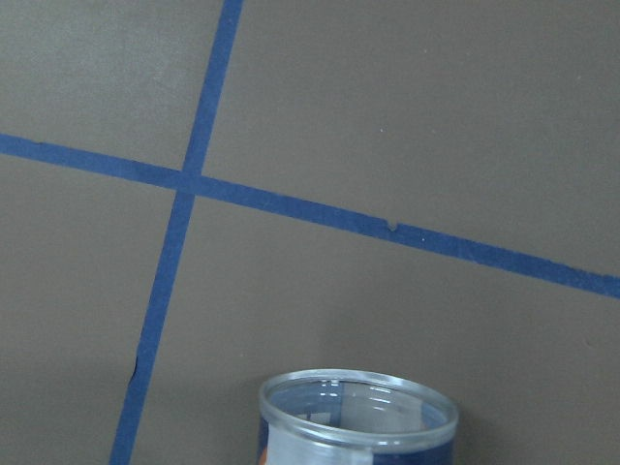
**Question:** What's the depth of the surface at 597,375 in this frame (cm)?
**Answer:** Roughly 21.0 cm from the viewpoint.

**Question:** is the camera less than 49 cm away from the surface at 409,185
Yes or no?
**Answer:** yes

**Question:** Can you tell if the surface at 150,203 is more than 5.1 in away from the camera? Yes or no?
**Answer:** yes

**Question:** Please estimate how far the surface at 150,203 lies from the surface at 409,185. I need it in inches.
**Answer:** I'd say 5.1 in.

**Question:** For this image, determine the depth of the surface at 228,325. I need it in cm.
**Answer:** I'd estimate 22.1 cm.

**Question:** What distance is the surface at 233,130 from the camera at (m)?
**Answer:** About 0.224 m from the camera.

